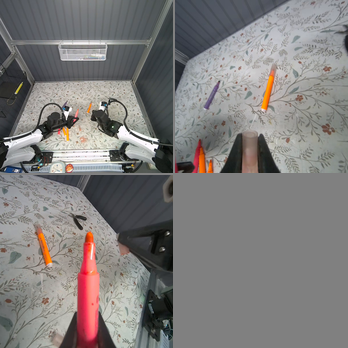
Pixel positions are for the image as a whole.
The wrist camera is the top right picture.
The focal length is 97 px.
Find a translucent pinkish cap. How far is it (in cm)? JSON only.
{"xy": [250, 146], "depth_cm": 7.9}
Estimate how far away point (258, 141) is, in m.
0.081
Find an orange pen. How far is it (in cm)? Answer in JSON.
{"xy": [267, 91], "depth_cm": 27.0}
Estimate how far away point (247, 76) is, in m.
0.352
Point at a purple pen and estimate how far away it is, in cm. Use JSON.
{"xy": [212, 95], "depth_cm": 39.8}
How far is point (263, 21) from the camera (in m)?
0.433
